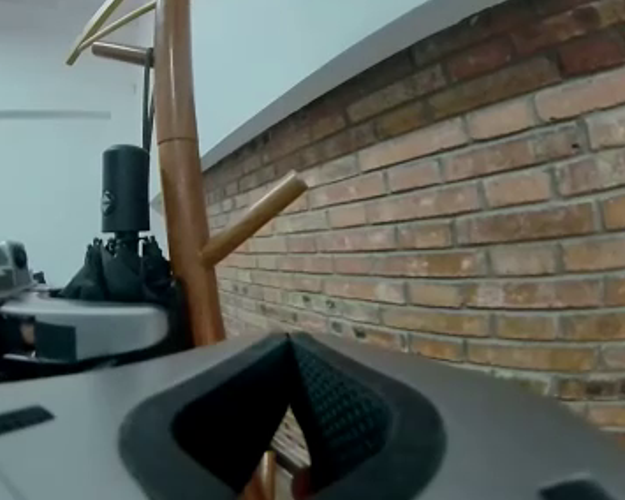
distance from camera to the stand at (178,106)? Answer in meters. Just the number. 0.167
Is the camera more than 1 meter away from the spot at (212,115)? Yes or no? no
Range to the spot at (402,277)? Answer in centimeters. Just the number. 55.9
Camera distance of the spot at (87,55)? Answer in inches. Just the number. 49.1
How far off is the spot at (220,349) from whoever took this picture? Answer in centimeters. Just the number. 8.9
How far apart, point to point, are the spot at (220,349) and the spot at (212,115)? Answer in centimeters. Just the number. 84.3
